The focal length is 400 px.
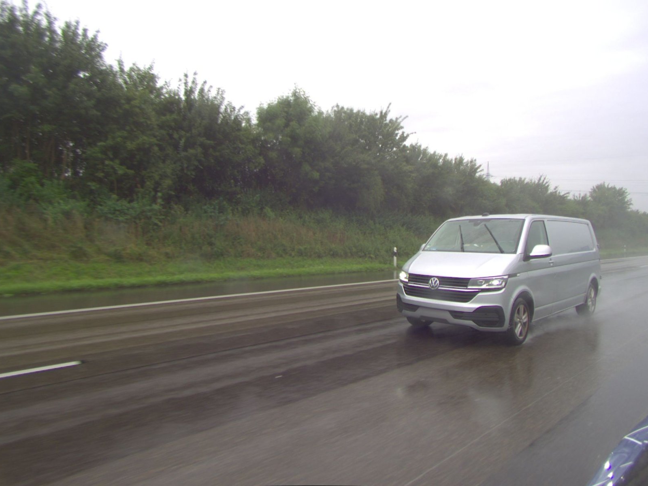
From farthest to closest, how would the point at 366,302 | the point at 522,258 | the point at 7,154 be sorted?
the point at 7,154 → the point at 366,302 → the point at 522,258

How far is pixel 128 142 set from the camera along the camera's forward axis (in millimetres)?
17485

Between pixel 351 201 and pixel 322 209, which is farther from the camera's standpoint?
pixel 351 201

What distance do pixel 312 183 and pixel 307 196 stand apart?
10.6ft

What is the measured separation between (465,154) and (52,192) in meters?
33.5

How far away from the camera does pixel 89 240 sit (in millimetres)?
15361

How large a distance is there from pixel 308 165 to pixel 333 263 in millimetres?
6586

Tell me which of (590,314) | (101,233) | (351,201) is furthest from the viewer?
(351,201)

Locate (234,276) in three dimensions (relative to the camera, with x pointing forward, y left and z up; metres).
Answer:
(14.80, 3.32, -1.21)

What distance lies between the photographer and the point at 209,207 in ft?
65.9

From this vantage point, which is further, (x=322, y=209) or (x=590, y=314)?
(x=322, y=209)

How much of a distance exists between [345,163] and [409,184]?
8.07 m

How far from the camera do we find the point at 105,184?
18077 mm

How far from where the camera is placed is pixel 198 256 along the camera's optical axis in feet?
56.3

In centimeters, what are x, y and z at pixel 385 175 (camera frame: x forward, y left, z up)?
(3036, -464, 486)

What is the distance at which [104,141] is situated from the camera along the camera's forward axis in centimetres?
1709

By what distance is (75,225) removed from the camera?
50.5ft

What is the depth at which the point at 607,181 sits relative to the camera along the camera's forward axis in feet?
241

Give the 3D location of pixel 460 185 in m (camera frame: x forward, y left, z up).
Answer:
(34.64, -11.68, 4.75)

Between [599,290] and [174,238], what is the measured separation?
1497 cm

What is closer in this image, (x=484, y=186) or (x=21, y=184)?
(x=21, y=184)

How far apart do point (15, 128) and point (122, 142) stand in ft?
14.4

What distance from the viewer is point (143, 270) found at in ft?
49.0
